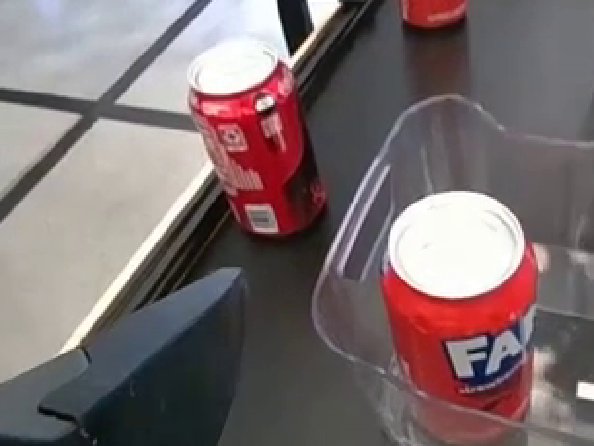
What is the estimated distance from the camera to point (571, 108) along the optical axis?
469mm

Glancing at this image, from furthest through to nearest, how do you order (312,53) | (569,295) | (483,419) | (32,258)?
1. (32,258)
2. (312,53)
3. (569,295)
4. (483,419)

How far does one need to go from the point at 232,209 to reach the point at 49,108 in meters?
1.884

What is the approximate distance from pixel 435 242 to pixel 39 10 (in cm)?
274.2

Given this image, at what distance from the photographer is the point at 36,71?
230.6cm

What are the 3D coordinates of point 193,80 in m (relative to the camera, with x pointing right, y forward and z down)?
(-0.059, 0.376, -0.084)

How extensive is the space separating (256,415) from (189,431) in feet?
0.947

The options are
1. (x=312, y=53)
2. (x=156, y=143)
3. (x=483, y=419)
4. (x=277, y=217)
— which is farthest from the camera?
(x=156, y=143)

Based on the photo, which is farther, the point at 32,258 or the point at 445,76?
the point at 32,258

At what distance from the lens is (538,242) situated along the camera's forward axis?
38.7cm

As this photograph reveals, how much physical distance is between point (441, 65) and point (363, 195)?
0.938 feet

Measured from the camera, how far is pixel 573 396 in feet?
1.051

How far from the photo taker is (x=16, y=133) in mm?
2075

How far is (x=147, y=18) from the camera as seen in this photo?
2.414 meters

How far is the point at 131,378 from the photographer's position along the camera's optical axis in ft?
0.231

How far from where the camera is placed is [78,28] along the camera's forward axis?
245.7 centimetres

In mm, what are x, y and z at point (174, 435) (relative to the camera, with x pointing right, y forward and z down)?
(-15, 81, 26)

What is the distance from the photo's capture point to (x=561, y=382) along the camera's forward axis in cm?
32.7

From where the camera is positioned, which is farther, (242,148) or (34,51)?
(34,51)

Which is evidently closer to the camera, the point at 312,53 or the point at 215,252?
the point at 215,252

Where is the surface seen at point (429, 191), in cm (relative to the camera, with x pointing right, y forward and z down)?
(7.7, 35.7, -1.8)

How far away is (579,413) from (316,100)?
0.339 meters

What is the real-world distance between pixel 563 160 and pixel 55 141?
1.891 meters
